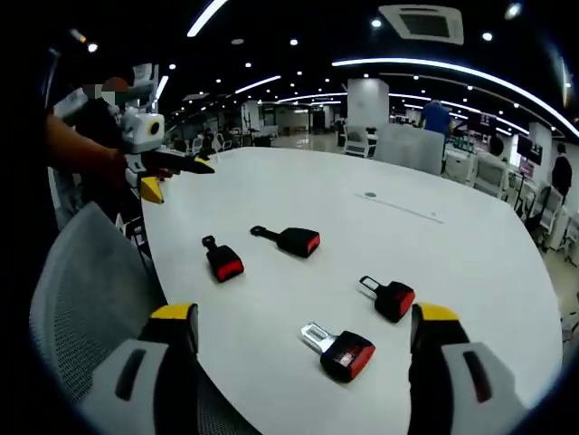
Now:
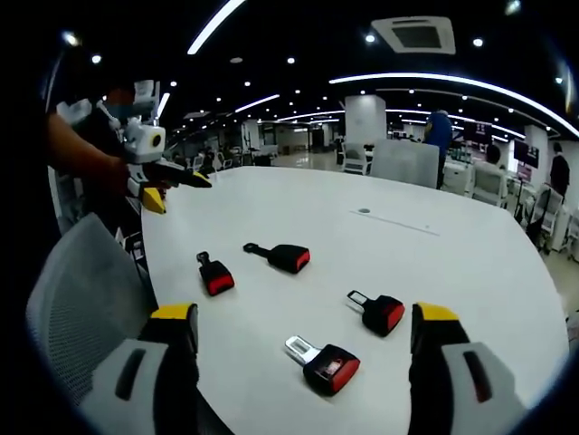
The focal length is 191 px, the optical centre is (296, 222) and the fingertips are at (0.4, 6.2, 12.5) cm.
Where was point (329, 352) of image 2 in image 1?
[346, 338]
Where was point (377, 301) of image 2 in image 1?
[389, 287]
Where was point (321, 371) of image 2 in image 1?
[339, 358]
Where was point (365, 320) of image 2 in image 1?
[377, 306]
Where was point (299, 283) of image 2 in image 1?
[310, 267]
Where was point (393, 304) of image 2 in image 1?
[405, 290]
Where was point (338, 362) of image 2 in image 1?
[356, 348]
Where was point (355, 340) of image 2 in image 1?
[367, 325]
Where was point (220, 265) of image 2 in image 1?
[228, 249]
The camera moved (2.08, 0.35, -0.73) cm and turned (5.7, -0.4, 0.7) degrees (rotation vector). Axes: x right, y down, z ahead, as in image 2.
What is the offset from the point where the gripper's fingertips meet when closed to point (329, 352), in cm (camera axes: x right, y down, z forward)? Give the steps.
Same point in image 1: (346, 338)
Lens distortion: too large to triangulate
Estimated depth ≈ 16.6 cm
Right of the camera ≈ 3.6 cm
Down from the camera ≈ 13.7 cm
From the fingertips = (right, down, depth) - fingertips = (3.6, 13.7, 16.6) - (0.4, 6.2, 12.5) = (3.2, 7.5, 4.1) cm
If I closed now, would that point be between the fingertips? no
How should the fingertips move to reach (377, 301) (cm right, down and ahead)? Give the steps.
Same point in image 1: (389, 287)
Lens distortion: too large to triangulate
Estimated depth ≈ 22.6 cm
Right of the camera ≈ 11.0 cm
Down from the camera ≈ 10.7 cm
From the fingertips = (right, down, depth) - fingertips = (11.0, 10.7, 22.6) - (0.4, 6.2, 12.5) = (10.6, 4.5, 10.1) cm
If I closed now, would that point be between the fingertips? no
